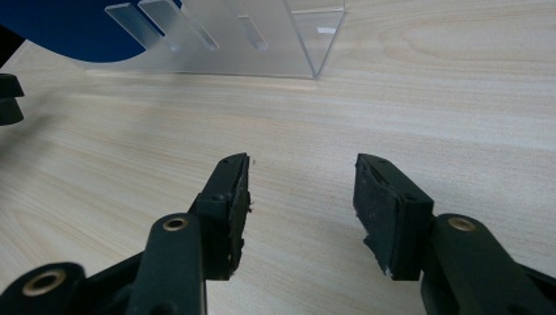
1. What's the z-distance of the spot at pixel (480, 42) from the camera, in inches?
approximately 5.9 inches
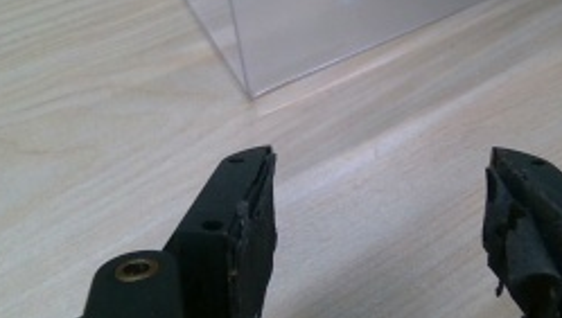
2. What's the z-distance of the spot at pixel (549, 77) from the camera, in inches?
approximately 6.4 inches
